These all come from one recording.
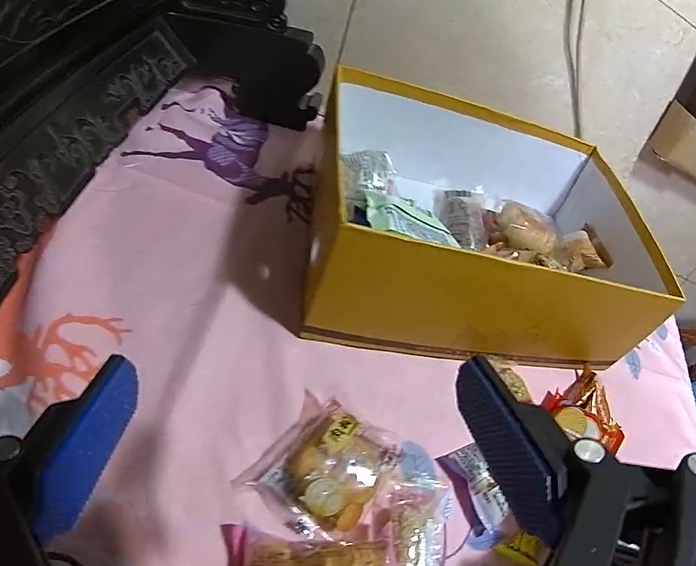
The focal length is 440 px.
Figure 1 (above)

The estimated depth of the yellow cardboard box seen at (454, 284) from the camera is 27.8 cm.
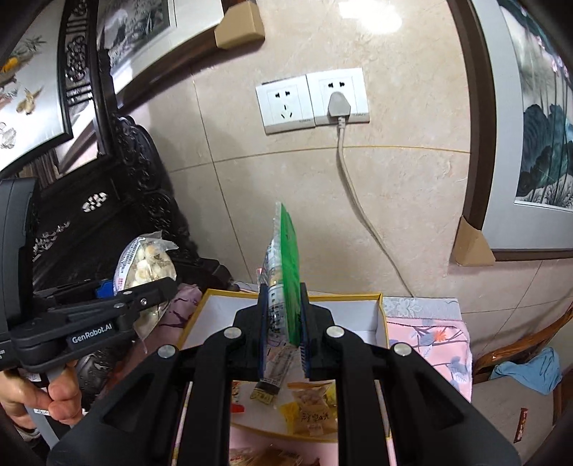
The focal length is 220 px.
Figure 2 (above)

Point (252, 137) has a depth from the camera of 35.8 cm.
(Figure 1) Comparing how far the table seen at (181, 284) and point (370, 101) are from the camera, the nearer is the table seen at (181, 284).
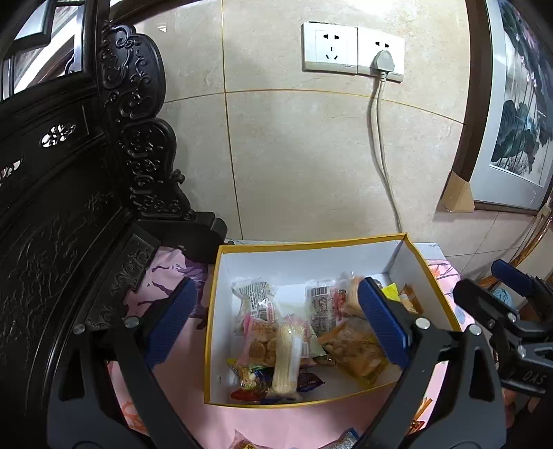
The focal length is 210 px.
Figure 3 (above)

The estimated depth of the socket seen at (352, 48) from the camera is 23.3 cm.
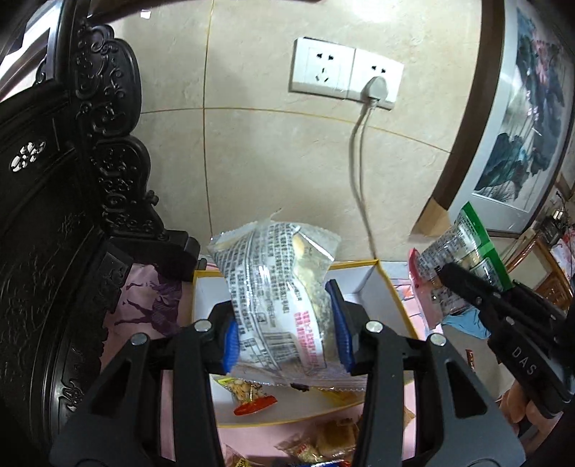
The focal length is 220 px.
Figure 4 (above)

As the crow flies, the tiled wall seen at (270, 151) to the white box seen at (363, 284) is 31.6 cm.
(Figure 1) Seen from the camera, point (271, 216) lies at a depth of 40.2 cm.
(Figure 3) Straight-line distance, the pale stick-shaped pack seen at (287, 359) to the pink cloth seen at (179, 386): 19.2 cm.
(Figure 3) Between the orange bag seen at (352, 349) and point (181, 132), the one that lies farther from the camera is point (181, 132).
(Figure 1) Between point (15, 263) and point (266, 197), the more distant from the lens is point (266, 197).
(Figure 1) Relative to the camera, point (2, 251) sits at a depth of 21.6 cm.
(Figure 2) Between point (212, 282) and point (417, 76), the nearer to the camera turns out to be point (417, 76).
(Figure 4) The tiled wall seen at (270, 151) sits 34.7 cm from the camera.
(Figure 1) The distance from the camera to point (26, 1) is 18.9 cm.
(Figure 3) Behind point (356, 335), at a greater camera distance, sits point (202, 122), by 7.7 cm.
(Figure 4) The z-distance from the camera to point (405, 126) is 31.7 cm.
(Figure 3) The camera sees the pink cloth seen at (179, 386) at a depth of 22.9 cm.
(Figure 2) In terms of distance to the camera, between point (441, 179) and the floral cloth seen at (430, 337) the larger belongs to the floral cloth seen at (430, 337).
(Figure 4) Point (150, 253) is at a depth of 36.6 cm.
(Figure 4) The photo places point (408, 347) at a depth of 6.5 cm.
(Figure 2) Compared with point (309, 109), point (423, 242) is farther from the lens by 6.1 cm.
